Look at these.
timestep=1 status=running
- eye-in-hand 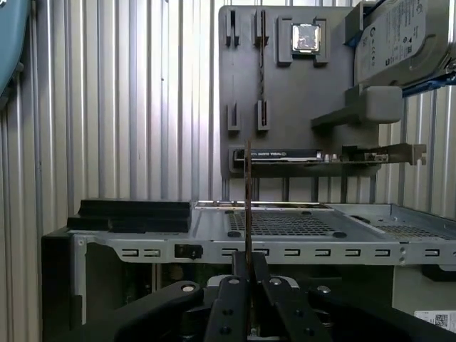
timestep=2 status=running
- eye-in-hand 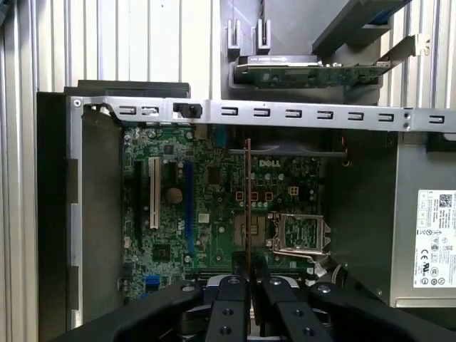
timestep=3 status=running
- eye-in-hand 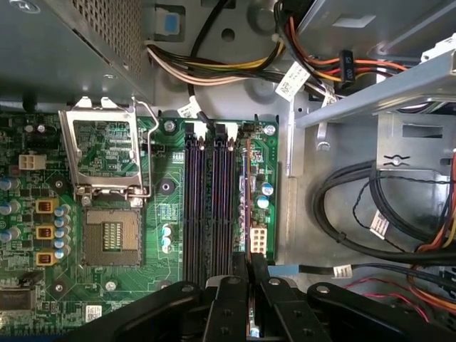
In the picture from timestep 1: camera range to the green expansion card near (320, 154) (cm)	29.2
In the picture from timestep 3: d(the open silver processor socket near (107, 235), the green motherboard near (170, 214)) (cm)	4.7
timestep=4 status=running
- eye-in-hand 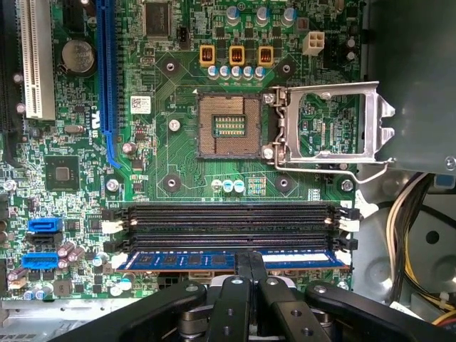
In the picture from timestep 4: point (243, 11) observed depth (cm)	18.0
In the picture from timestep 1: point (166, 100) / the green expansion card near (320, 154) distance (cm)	19.8
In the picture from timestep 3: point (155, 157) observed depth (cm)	20.2
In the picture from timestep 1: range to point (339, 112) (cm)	27.7
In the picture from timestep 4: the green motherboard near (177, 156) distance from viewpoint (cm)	18.7
